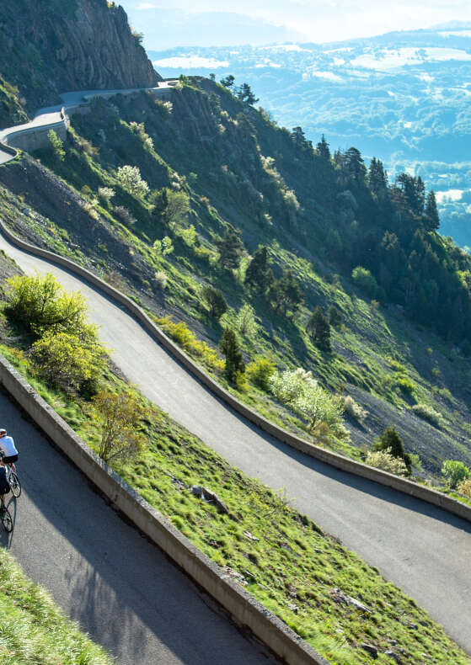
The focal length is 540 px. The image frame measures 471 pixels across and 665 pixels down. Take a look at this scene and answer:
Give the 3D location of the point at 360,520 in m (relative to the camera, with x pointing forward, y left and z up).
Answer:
(22.61, -5.20, -7.85)

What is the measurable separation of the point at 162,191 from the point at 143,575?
205 feet

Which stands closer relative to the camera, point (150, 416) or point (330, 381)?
point (150, 416)

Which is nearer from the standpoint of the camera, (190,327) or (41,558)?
(41,558)

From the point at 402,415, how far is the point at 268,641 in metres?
55.8

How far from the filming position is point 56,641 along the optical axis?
932 centimetres

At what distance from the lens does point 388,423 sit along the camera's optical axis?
58.3m

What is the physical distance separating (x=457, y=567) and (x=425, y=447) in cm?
3877

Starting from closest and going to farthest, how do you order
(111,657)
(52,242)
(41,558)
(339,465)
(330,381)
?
1. (111,657)
2. (41,558)
3. (339,465)
4. (52,242)
5. (330,381)

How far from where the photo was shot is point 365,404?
6034 cm

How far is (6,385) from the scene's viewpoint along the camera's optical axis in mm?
17391

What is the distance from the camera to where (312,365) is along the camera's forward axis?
6272 cm

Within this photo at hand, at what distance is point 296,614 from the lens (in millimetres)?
13945

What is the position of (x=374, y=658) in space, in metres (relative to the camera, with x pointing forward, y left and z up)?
(14.14, -3.62, -8.51)

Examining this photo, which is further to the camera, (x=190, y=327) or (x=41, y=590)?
(x=190, y=327)

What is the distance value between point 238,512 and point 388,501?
964 cm

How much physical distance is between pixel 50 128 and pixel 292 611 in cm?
6396

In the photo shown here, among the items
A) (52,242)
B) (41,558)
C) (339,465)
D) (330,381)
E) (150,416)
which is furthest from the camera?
(330,381)

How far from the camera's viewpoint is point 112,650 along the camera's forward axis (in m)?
10.5

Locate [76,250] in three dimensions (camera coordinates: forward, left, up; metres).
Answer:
(47.38, 13.90, 7.17)

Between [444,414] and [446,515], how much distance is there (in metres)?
56.2

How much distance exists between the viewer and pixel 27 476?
48.0 ft

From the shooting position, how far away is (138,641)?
10961mm
